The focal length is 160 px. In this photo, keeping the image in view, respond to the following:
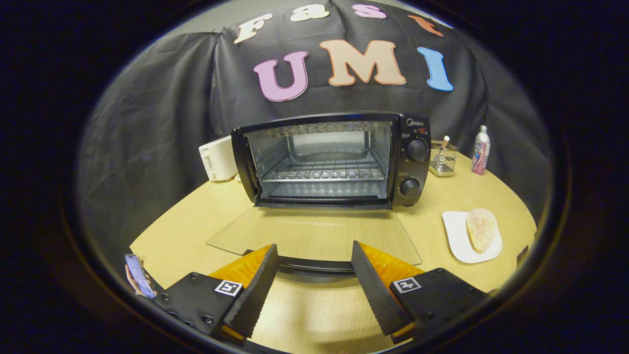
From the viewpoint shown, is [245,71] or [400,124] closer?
[400,124]

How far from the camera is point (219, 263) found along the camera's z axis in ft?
0.662

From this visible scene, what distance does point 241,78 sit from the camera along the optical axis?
63.1 centimetres

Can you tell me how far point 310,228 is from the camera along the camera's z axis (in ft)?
0.896

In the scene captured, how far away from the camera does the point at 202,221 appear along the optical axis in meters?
0.310

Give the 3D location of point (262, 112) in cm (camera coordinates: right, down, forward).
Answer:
(-29.5, -42.8, 73.1)

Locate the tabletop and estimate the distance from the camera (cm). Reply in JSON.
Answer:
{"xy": [197, 221], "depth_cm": 31.1}

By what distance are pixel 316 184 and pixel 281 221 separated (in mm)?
114

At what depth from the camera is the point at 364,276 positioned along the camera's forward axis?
0.100 meters

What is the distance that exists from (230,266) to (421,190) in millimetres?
308

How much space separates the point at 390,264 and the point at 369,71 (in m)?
0.777

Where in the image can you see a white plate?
(457, 239)

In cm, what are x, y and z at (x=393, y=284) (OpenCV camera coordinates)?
(4.2, 6.4, 6.5)

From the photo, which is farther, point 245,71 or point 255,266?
point 245,71

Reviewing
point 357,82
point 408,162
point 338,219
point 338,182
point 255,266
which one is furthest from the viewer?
point 357,82

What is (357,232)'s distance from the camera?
25.3 cm

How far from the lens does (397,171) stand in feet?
0.801

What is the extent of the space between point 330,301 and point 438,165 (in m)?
0.479

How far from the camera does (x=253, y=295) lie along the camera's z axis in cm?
6.5
